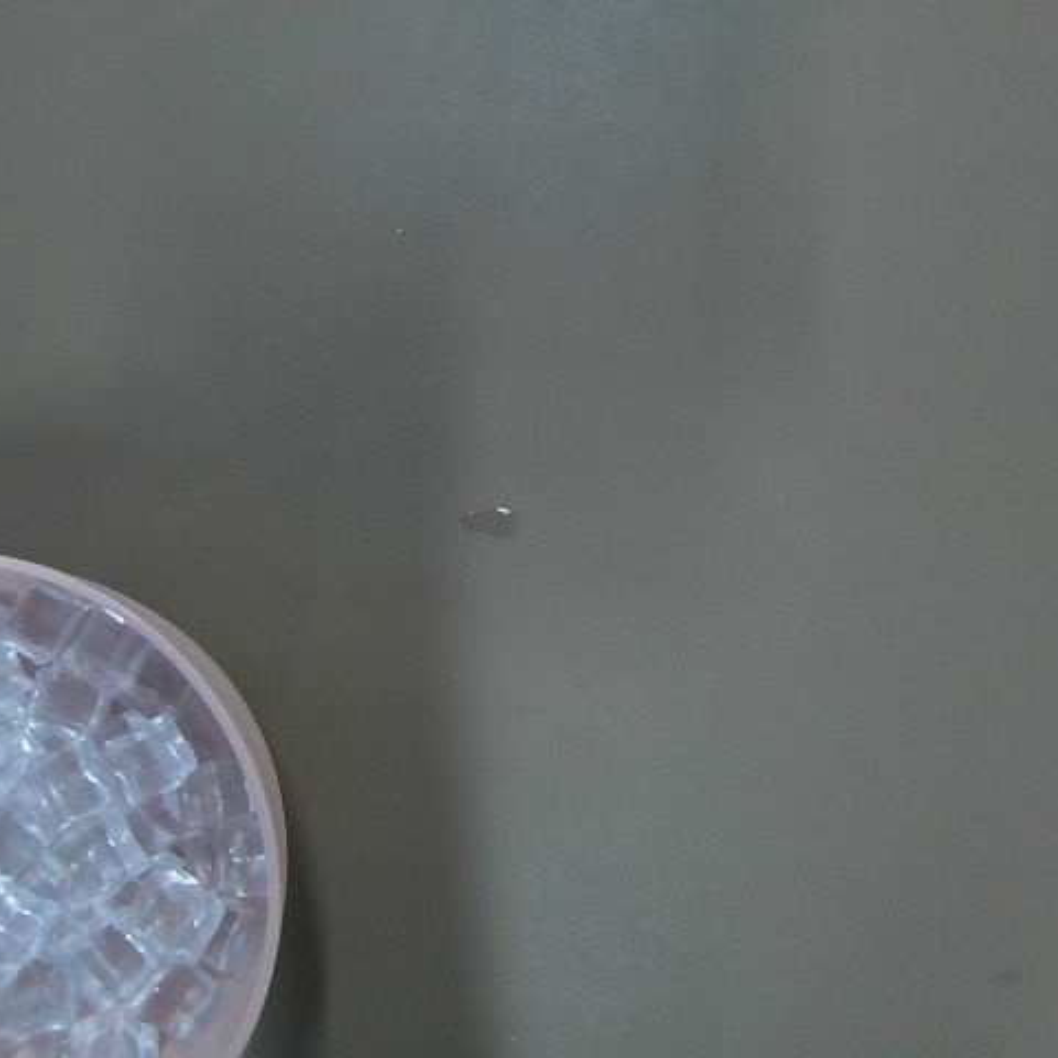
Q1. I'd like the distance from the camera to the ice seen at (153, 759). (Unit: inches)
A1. 13.3 inches

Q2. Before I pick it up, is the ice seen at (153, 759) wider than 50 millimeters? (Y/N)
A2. N

